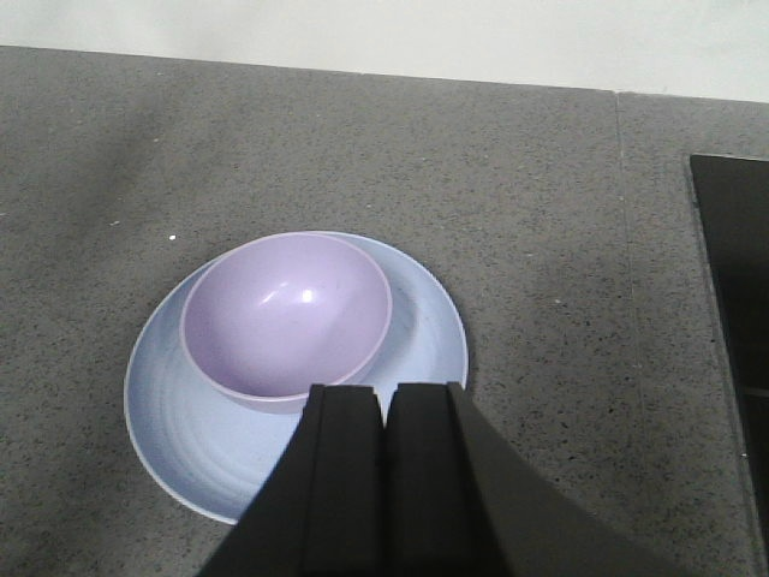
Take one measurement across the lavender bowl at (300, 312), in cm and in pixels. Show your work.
True size ≈ 13.2 cm
Edges: (194, 365), (381, 272)
Size in pixels = sqrt((381 - 194)^2 + (365 - 272)^2) = 209 px
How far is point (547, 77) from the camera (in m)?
0.632
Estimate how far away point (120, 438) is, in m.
0.392
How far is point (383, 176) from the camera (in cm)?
55.5
